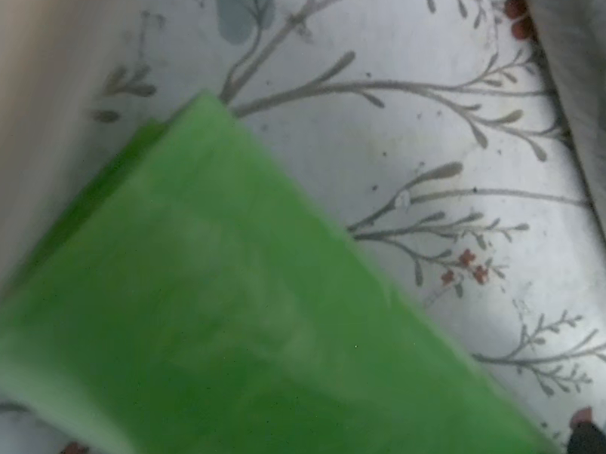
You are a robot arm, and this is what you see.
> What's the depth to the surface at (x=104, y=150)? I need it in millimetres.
88 mm
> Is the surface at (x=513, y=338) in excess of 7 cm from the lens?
Yes
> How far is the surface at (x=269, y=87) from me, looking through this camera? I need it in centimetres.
9.3 cm
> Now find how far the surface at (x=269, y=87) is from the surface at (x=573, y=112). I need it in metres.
0.063 m
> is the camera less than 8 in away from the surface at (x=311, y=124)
Yes
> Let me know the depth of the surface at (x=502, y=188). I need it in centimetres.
11.1 cm
